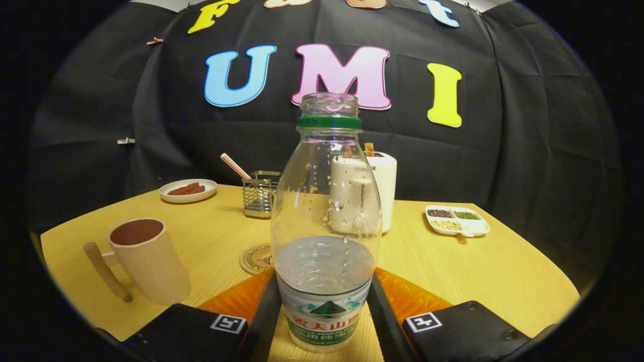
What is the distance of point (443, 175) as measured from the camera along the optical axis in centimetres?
64.3

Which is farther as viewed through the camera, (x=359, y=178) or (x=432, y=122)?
(x=432, y=122)

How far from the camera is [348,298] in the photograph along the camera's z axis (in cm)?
9.6

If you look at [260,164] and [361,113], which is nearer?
[361,113]

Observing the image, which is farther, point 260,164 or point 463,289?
point 260,164

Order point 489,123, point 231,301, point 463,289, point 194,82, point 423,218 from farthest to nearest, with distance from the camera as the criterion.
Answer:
point 194,82 > point 489,123 > point 423,218 > point 463,289 > point 231,301

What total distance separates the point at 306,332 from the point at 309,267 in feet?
0.229

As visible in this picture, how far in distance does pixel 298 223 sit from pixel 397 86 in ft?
2.242

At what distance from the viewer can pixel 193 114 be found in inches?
28.16

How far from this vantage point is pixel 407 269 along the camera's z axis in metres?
0.253

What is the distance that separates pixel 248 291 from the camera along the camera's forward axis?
102 mm

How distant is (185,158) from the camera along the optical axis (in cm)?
79.6

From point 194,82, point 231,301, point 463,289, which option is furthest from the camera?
point 194,82

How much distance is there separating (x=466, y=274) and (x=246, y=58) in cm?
96.1

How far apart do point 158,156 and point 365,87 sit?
100.1 centimetres

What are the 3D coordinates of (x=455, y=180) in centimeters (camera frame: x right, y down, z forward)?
(48.4, -0.4, 64.2)

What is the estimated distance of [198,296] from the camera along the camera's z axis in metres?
0.173

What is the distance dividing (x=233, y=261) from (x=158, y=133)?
3.109ft

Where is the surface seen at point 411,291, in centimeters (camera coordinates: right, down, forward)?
(5.3, 7.5, 9.7)

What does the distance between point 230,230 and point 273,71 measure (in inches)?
24.54

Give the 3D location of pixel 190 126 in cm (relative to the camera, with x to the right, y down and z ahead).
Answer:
(-56.5, -27.2, 73.2)

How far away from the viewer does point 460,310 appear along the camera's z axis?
0.061 metres

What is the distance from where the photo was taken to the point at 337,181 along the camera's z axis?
0.090m
